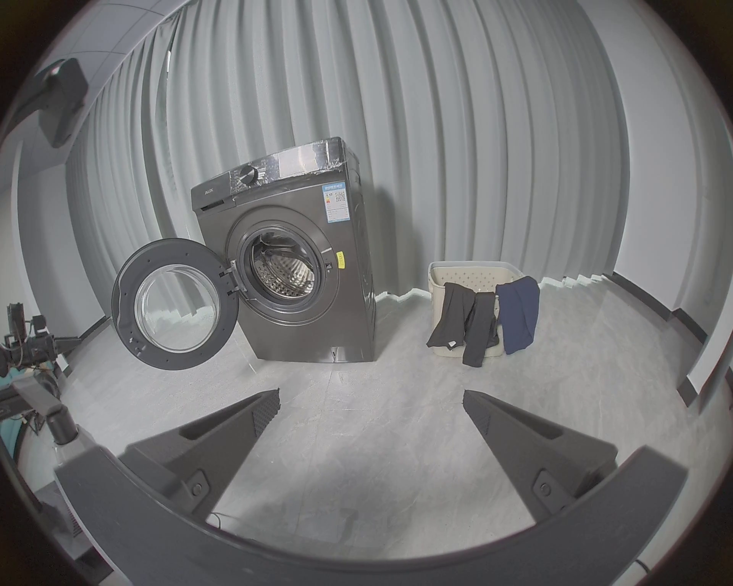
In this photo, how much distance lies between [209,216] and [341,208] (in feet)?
1.633

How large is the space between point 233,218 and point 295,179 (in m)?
0.269

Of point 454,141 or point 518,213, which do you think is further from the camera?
point 518,213

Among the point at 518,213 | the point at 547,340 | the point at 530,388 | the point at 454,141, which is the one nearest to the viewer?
the point at 530,388

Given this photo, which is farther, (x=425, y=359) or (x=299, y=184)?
(x=425, y=359)

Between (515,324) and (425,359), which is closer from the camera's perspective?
(515,324)

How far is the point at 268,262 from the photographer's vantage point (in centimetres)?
97.2

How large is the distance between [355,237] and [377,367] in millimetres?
553

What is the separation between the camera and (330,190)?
1.711 feet

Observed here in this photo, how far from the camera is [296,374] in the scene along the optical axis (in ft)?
2.733

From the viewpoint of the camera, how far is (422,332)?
0.988 metres

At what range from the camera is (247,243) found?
0.621 metres

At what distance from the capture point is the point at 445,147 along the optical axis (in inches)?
35.75

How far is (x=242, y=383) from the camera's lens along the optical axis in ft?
2.583

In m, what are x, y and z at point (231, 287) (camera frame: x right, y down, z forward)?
(-0.512, -0.019, 0.658)

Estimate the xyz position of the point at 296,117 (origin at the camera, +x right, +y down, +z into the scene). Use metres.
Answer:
(-0.389, -0.962, 0.837)

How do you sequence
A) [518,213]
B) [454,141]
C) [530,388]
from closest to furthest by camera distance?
1. [530,388]
2. [454,141]
3. [518,213]

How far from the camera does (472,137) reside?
83.0cm

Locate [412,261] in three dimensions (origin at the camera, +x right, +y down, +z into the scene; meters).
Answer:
(0.293, -0.200, 1.254)

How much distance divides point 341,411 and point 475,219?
1241mm

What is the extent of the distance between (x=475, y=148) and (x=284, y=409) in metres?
1.614

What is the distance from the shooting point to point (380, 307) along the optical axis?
1251 mm

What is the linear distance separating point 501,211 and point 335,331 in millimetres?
1168
